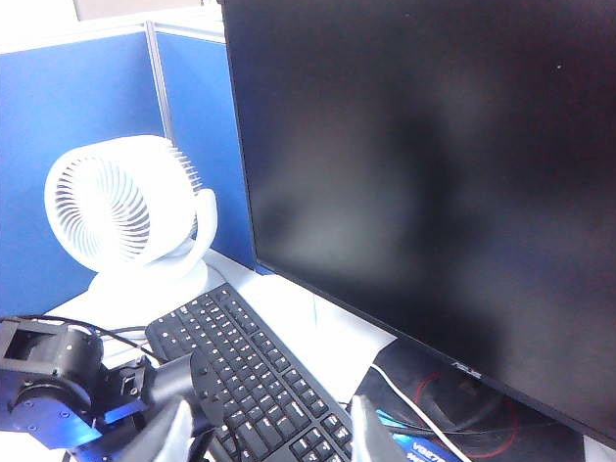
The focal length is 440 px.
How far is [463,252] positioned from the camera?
0.389 metres

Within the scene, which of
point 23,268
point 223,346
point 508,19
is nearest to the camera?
point 508,19

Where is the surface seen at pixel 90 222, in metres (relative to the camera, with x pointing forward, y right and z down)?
(0.670, -0.323, -0.012)

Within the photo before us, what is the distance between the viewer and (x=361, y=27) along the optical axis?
0.365 meters

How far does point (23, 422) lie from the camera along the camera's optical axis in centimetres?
31.7

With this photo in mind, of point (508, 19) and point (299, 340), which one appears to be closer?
point (508, 19)

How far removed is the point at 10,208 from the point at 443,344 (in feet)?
2.176

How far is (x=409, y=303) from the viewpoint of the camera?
461 mm

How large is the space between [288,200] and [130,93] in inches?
17.57

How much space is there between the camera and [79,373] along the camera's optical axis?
1.062 ft

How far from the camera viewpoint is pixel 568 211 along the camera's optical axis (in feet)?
1.039

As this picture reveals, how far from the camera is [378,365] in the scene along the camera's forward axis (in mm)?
610

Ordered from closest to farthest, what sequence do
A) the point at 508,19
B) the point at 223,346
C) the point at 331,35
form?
the point at 508,19 < the point at 331,35 < the point at 223,346

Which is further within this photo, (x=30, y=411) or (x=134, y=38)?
(x=134, y=38)

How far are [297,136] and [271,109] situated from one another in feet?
0.139

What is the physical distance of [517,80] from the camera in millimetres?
302

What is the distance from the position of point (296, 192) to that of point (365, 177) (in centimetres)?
10.6

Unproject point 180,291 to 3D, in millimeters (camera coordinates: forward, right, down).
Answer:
(771, -219, 104)

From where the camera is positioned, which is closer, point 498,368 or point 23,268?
point 498,368

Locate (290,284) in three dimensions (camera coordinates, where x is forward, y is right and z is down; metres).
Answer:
(0.778, -0.031, 0.093)

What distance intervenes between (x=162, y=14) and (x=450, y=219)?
671mm

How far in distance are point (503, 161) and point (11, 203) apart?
2.312 ft

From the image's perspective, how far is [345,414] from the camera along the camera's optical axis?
52.2cm
